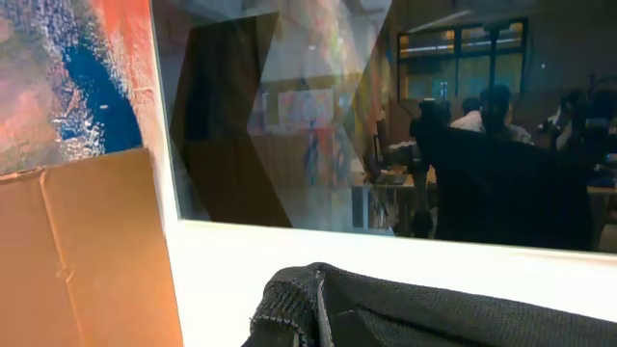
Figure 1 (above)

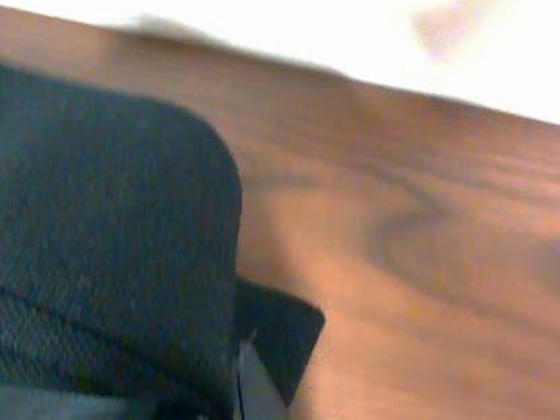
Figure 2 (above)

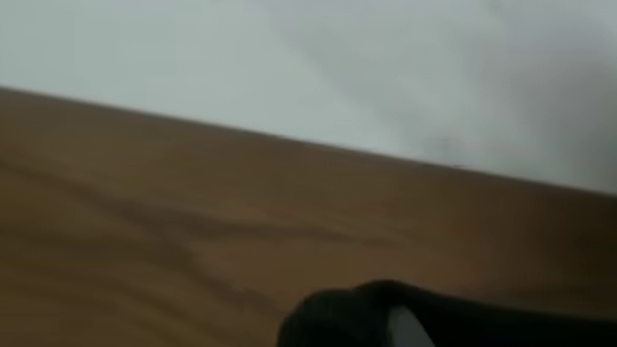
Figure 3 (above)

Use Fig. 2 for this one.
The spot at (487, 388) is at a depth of 0.24m.
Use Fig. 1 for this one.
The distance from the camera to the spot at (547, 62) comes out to 0.44m.
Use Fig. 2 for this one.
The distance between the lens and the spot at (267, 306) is 0.23m.
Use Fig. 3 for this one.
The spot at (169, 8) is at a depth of 0.39m.
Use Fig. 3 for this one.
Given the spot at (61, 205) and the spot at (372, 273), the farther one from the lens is the spot at (61, 205).
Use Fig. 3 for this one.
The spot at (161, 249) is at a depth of 0.42m.
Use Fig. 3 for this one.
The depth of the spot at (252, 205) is 0.42m.
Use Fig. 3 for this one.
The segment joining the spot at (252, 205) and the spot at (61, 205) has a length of 0.15m.
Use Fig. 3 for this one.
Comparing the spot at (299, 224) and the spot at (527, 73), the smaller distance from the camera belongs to the spot at (527, 73).
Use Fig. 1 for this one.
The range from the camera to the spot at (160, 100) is 0.66m.
